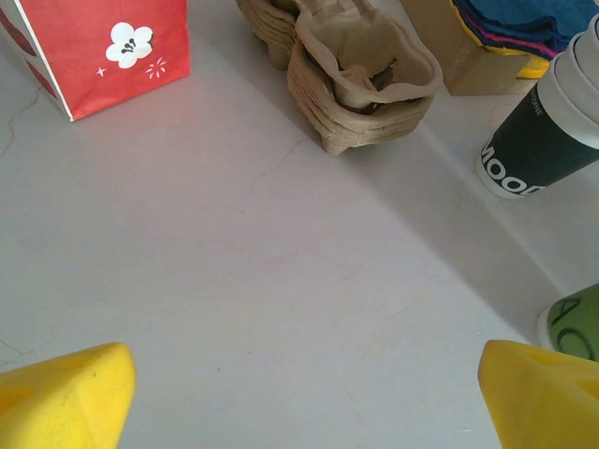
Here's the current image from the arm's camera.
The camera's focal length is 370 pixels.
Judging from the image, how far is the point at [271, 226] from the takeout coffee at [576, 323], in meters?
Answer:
0.230
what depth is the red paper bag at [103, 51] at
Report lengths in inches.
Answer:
9.9
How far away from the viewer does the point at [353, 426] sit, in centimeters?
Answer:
23.5
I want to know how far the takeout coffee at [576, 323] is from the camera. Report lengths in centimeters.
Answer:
26.0
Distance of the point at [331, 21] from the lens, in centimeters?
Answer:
28.5
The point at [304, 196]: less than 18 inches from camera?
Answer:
Yes.
